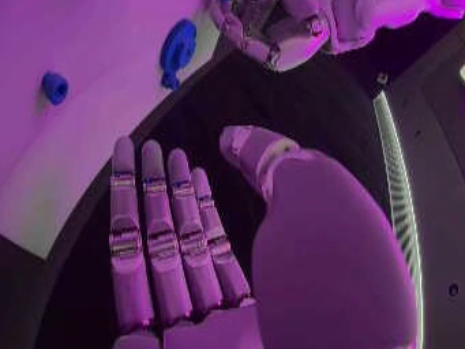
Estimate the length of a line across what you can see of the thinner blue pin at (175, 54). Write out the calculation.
Physical size ≈ 7.6 cm
Endpoints: (162, 84), (190, 22)
Apparent size = √((190 - 162)² + (84 - 22)²) = 68 px
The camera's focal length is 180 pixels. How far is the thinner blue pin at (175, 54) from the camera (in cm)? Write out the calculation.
Distance = focal length × physical size / apparent size = 180 × 7.6 / 68 = 20.1 cm
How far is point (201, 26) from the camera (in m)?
0.22
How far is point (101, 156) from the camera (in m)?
0.16
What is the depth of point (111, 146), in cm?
17.4
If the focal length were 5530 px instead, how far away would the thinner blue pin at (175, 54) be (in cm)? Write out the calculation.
Distance = focal length × physical size / apparent size = 5530 × 7.6 / 68 = 618.1 cm
